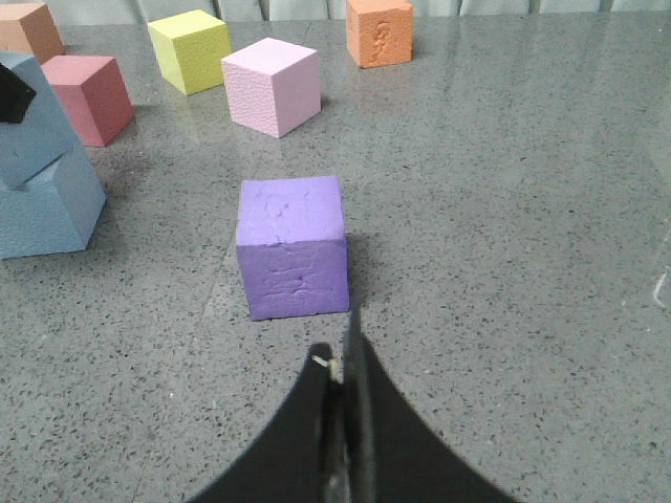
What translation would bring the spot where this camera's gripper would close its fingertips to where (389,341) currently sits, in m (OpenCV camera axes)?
(0.029, 0.025, 0.172)

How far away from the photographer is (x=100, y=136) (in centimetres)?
46.2

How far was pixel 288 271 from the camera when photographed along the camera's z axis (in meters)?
0.281

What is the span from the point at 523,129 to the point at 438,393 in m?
0.282

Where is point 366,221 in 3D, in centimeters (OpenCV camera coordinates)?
(2.5, -1.3, 36.9)

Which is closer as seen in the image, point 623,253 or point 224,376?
point 224,376

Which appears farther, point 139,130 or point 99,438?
point 139,130

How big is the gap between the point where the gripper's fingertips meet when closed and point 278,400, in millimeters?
159

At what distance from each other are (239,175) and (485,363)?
9.70 inches

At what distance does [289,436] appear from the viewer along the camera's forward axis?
0.077 meters

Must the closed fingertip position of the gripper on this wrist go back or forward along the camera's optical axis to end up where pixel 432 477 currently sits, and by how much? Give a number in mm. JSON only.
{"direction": "back", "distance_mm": 51}

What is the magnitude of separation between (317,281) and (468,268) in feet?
0.337

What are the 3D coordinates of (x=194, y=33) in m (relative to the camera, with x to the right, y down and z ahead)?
(-0.135, -0.203, 0.512)

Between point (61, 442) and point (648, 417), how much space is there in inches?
11.11

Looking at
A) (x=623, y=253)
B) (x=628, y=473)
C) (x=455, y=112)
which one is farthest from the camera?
(x=455, y=112)

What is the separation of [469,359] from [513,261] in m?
0.085

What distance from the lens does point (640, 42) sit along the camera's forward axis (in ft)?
1.909

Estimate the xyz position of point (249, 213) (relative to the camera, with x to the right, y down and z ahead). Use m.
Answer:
(-0.046, -0.015, 0.286)

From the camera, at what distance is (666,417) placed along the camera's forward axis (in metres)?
0.246

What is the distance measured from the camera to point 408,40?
560 mm

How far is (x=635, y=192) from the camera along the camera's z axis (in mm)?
377

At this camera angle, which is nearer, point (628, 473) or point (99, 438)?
point (628, 473)

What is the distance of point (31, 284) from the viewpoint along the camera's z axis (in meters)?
0.339

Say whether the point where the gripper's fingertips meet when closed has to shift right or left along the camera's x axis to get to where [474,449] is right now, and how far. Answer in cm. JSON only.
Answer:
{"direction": "right", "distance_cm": 6.3}

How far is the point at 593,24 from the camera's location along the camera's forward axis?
2.061ft

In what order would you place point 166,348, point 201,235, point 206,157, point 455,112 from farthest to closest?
1. point 455,112
2. point 206,157
3. point 201,235
4. point 166,348
